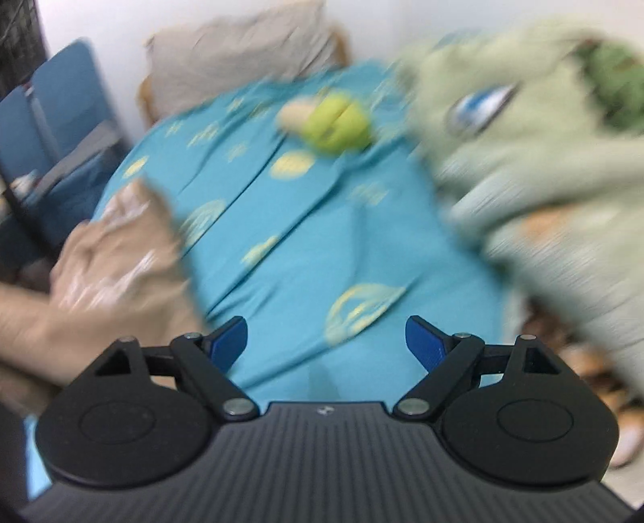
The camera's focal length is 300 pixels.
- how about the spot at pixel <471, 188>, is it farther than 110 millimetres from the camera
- Yes
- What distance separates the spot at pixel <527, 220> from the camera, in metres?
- 0.191 metres
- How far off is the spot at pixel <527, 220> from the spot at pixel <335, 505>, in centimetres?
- 22.7 centimetres
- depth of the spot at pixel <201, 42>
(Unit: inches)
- 30.7 inches
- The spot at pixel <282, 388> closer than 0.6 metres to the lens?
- Yes
